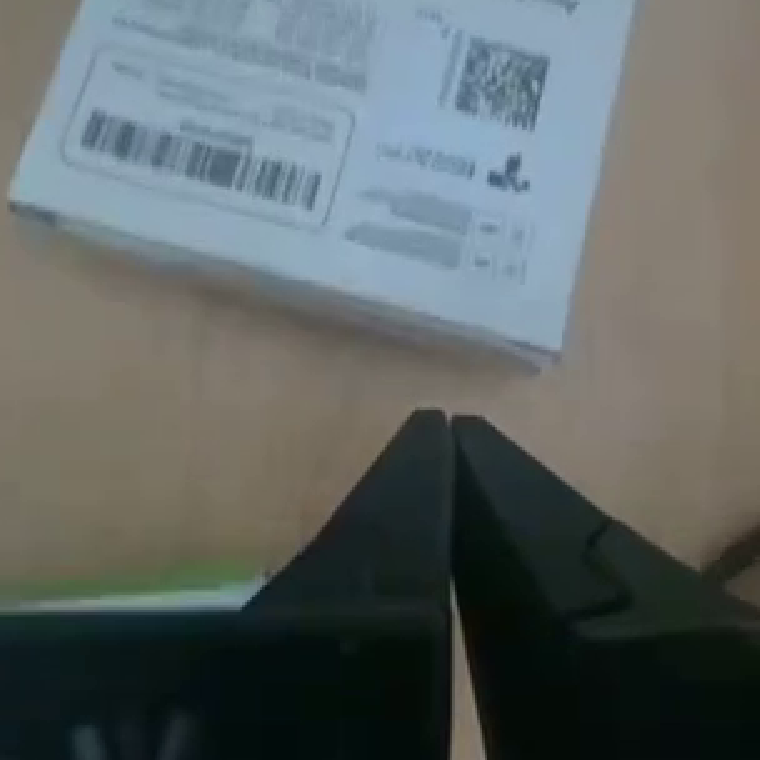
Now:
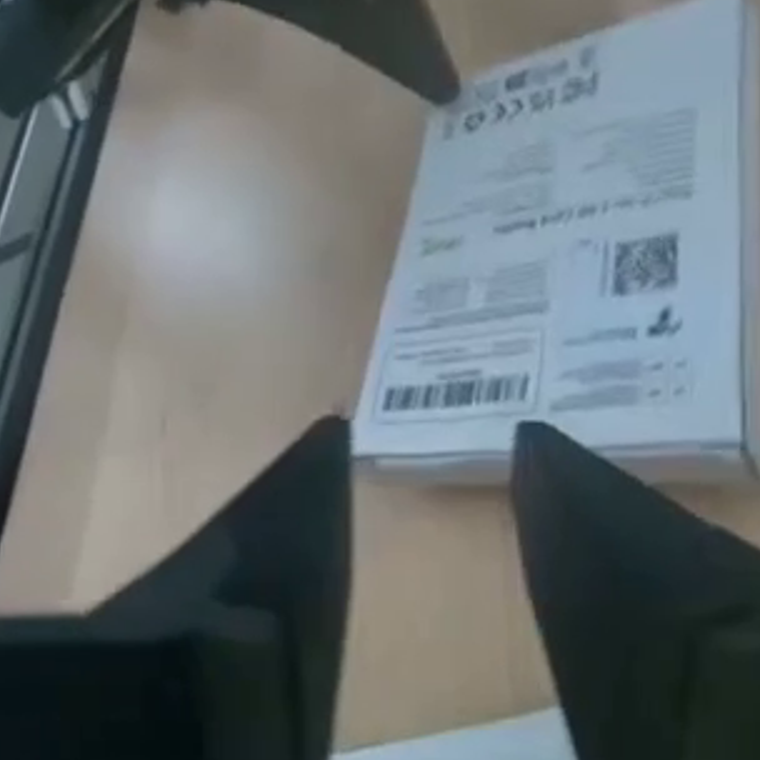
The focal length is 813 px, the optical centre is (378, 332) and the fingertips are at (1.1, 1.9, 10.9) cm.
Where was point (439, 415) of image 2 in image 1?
[177, 187]
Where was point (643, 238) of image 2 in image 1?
[508, 46]
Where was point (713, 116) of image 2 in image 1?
out of view
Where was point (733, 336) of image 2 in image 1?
[580, 225]
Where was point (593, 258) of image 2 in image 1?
[439, 43]
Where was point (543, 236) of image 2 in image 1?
out of view
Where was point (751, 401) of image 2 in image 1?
[571, 301]
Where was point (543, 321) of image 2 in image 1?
[355, 104]
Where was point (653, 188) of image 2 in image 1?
out of view
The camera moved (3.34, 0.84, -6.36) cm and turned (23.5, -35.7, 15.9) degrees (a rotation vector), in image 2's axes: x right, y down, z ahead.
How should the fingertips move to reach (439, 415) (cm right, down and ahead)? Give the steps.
Same point in image 1: (177, 187)
Lens distortion: small
With the camera's turn undone = (177, 187) rotated by (-23.5, 35.7, -15.9) degrees = (722, 522)
Parallax in x = 722 - 439 = 283 px
Pixels from centre = 722 - 378 = 344 px
Depth = (focal length * move right - pixels from centre * move ahead) / parallax = (813 * 3.34 - 344 * (-6.36)) / 283 = (2715.42 - (-2187.84)) / 283 = 4903.26 / 283 = 17.3 cm
Right of the camera = (x - centre x) * depth / focal length = (439 - 378) * 17.3 / 813 = 1.3 cm
Down from the camera = (y - centre y) * depth / focal length = (415 - 332) * 17.3 / 813 = 1.8 cm
From the fingertips = (right, down, depth) - fingertips = (1.3, 1.8, 17.3) - (1.1, 1.9, 10.9) = (0.2, -0.1, 6.4) cm
Between the fingers? no
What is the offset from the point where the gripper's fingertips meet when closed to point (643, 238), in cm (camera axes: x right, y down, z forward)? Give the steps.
Same point in image 1: (508, 46)
Lens distortion: small
With the camera's turn undone = (508, 46) rotated by (-23.5, 35.7, -15.9) degrees = (1070, 248)
Parallax in x = 1070 - 643 = 427 px
Pixels from centre = 1070 - 378 = 692 px
Depth = (focal length * move right - pixels from centre * move ahead) / parallax = (813 * 3.34 - 692 * (-6.36)) / 427 = (2715.42 - (-4401.12)) / 427 = 7116.54 / 427 = 16.7 cm
Right of the camera = (x - centre x) * depth / focal length = (643 - 378) * 16.7 / 813 = 5.4 cm
Down from the camera = (y - centre y) * depth / focal length = (238 - 332) * 16.7 / 813 = -1.9 cm
From the fingertips = (right, down, depth) - fingertips = (5.4, -1.9, 16.7) - (1.1, 1.9, 10.9) = (4.3, -3.8, 5.8) cm
Between the fingers? no
